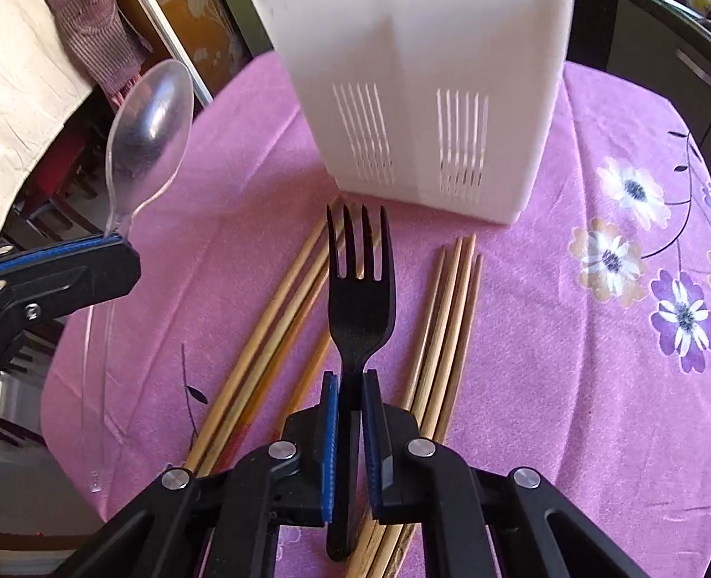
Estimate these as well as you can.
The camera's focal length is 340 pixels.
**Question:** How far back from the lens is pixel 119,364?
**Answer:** 21.8 cm

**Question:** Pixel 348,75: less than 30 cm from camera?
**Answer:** yes

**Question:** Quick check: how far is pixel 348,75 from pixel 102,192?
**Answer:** 229.6 cm

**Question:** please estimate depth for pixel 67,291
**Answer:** 6.7 cm

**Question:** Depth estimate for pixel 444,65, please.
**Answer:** 12.0 cm

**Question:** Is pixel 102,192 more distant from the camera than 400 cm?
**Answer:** no

